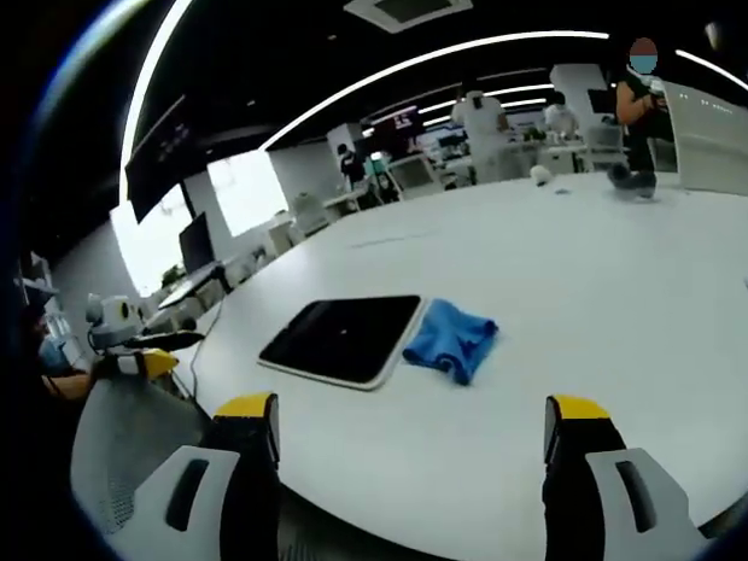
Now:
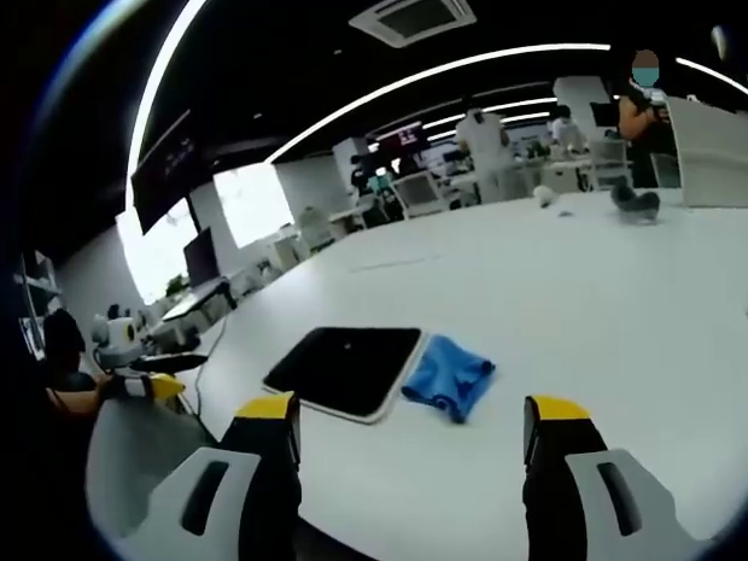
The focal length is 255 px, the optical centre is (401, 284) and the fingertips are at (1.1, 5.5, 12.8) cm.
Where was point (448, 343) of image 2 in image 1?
[448, 306]
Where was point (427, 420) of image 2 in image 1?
[430, 383]
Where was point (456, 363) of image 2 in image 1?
[458, 325]
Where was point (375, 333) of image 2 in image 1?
[374, 302]
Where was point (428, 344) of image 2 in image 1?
[428, 309]
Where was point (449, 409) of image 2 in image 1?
[453, 370]
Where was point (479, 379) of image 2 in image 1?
[483, 340]
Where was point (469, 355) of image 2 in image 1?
[472, 317]
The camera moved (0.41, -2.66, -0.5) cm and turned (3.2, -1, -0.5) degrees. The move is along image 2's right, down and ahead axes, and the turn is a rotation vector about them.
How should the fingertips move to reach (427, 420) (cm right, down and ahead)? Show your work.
In image 1: (430, 383)
Lens distortion: too large to triangulate
Depth by eye: about 21.9 cm
Right of the camera: about 2.5 cm
Down from the camera: about 13.0 cm
Offset = (right, down, depth) - fingertips = (2.5, 13.0, 21.9) - (1.1, 5.5, 12.8) = (1.4, 7.5, 9.1) cm
Between the fingers? no
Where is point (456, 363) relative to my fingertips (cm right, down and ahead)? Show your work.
In image 1: (458, 325)
Lens distortion: too large to triangulate
Depth by eye: about 25.4 cm
Right of the camera: about 5.8 cm
Down from the camera: about 8.3 cm
Offset = (right, down, depth) - fingertips = (5.8, 8.3, 25.4) - (1.1, 5.5, 12.8) = (4.7, 2.8, 12.6) cm
Between the fingers? no
